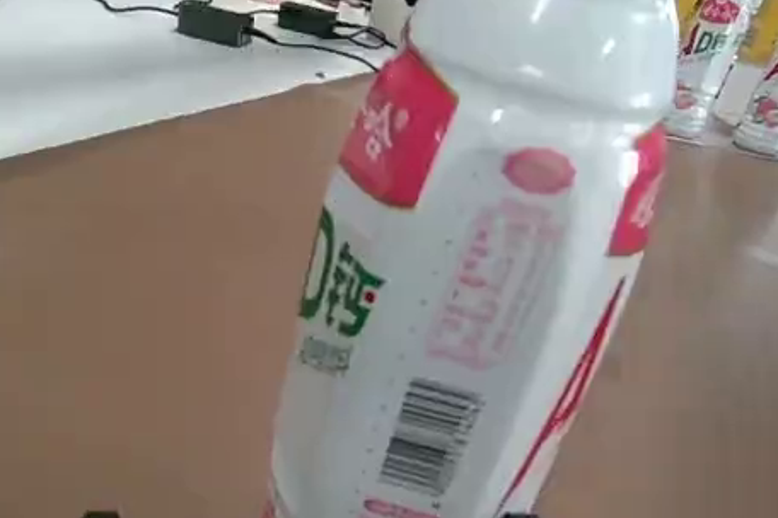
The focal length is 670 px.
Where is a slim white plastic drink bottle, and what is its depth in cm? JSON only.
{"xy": [481, 235], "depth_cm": 10.6}
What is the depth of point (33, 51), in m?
0.620
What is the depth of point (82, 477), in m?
0.217
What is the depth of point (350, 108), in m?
0.656
